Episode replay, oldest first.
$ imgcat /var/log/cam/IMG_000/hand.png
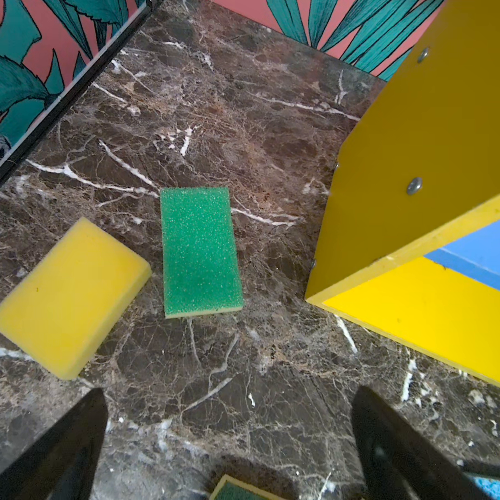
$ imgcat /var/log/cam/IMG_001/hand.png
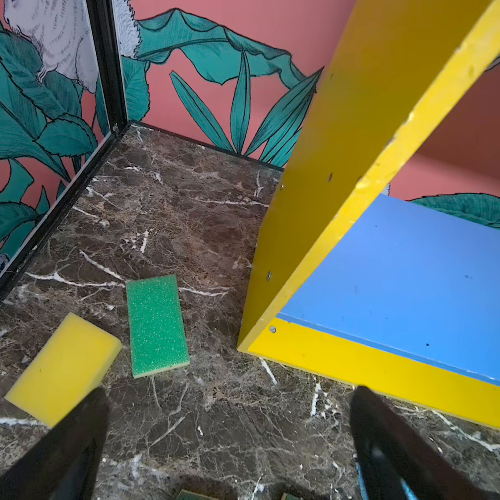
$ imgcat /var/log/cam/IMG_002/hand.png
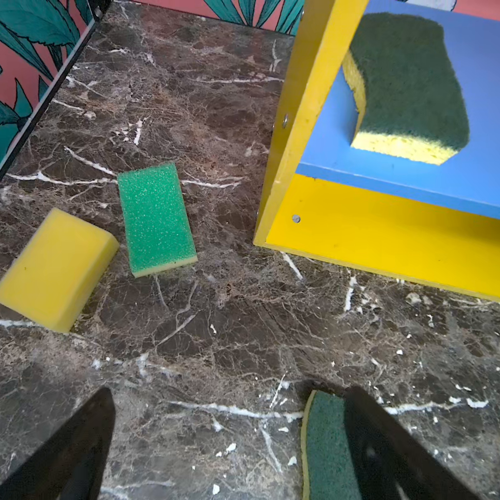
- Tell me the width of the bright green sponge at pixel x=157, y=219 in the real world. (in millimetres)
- 66 mm.
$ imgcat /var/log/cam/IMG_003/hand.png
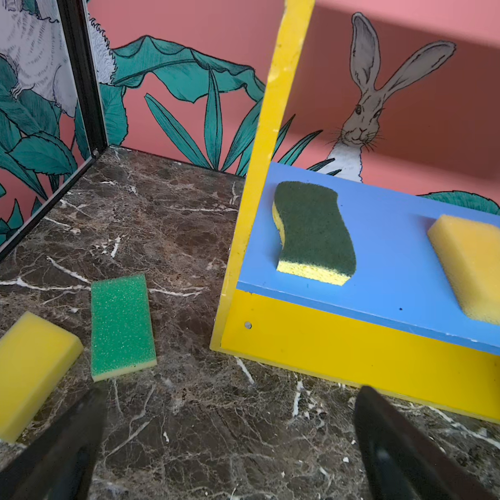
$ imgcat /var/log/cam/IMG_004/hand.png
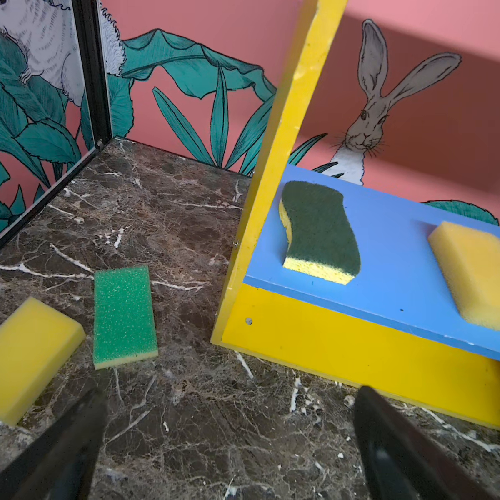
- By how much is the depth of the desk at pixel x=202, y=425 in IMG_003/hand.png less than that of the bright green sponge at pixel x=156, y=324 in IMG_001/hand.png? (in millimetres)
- 63 mm.
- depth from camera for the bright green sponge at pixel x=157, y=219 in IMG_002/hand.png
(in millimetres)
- 307 mm.
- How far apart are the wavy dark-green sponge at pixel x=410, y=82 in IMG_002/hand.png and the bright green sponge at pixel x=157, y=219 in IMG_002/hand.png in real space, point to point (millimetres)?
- 245 mm.
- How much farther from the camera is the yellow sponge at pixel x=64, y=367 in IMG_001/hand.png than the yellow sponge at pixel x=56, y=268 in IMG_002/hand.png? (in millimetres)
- 41 mm.
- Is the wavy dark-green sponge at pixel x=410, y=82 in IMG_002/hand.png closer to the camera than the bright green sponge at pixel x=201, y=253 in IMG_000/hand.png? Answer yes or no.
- Yes.
